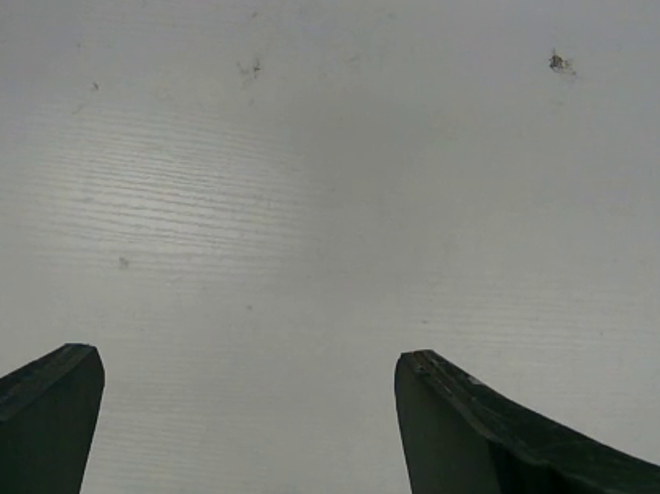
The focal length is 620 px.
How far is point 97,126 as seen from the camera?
13.82 inches

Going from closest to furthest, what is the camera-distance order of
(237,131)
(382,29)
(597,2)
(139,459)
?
(139,459)
(237,131)
(382,29)
(597,2)

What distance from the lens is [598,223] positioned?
0.397m

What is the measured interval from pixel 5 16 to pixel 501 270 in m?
0.328

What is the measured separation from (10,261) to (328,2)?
0.801ft

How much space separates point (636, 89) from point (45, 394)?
419 mm

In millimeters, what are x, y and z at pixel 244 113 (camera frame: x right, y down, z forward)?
(-51, -78, 369)

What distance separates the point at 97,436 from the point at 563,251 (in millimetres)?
291

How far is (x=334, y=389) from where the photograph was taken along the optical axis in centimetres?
34.7

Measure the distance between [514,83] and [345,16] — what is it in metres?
0.113

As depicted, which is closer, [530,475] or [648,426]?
[530,475]

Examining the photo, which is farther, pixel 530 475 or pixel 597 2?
pixel 597 2

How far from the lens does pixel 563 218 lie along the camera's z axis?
39.4 cm

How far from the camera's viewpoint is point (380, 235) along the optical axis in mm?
370

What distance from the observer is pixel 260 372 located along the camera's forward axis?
1.120 ft

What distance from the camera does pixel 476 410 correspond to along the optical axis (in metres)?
0.105

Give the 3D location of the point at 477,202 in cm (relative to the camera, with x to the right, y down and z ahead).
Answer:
(8.8, -2.6, 38.5)

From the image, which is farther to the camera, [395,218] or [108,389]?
[395,218]

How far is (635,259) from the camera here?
39.7 cm

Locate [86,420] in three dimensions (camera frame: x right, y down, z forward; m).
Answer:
(-0.054, 0.038, 0.131)

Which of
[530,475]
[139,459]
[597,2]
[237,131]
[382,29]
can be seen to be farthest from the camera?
[597,2]

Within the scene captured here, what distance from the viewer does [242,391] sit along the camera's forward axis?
13.29 inches

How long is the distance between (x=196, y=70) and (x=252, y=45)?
37 mm
